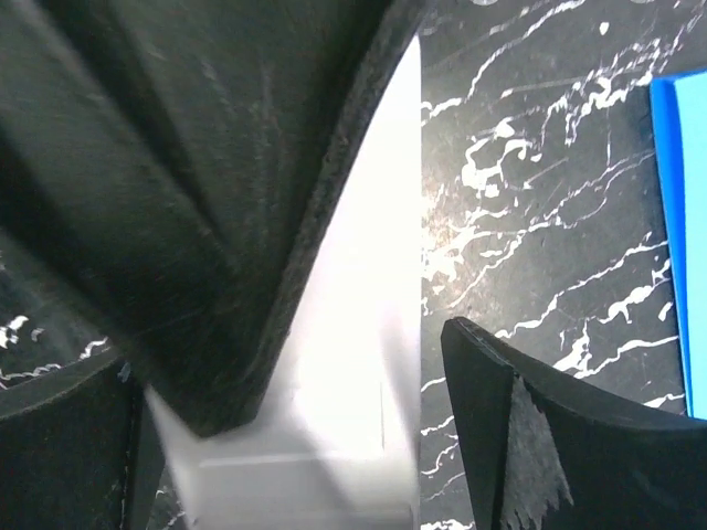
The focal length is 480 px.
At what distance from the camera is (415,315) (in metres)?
0.086

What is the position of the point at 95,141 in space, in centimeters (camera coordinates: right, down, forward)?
(-3.3, -1.6, 6.0)

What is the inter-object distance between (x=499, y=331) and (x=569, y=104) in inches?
5.30

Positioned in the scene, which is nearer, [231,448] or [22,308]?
[231,448]

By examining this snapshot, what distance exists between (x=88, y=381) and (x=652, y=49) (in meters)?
0.309

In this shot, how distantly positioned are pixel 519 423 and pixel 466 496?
254 mm

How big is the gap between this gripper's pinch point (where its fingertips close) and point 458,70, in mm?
183

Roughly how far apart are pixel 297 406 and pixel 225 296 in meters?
0.030

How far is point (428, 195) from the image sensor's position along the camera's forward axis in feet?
0.898

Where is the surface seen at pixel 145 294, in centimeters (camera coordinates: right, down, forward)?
(-3.1, 0.4, 7.1)

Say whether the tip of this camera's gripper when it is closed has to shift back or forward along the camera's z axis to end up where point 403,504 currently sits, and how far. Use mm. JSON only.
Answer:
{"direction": "back", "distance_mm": 45}

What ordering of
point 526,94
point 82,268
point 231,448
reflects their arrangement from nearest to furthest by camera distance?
point 82,268
point 231,448
point 526,94

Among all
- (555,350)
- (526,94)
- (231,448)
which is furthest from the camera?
(555,350)

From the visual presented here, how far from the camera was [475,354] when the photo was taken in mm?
115

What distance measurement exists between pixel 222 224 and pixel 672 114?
27.7 centimetres

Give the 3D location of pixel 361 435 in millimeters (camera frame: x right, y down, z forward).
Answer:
(2, 34, 94)

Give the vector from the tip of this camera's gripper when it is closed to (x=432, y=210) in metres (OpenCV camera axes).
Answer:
(0.057, -0.050, 0.126)

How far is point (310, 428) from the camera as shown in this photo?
0.093 m

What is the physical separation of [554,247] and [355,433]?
0.736ft

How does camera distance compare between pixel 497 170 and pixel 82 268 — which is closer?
pixel 82 268

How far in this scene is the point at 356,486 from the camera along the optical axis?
0.329 feet

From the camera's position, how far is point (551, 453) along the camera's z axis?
0.247 feet

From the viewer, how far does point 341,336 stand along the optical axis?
3.30 inches

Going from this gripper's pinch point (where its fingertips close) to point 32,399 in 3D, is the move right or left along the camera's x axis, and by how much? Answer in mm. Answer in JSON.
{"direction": "left", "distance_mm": 44}

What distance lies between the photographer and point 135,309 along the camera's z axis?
0.236 ft

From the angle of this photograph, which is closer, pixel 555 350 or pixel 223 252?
pixel 223 252

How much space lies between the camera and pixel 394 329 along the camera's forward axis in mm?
85
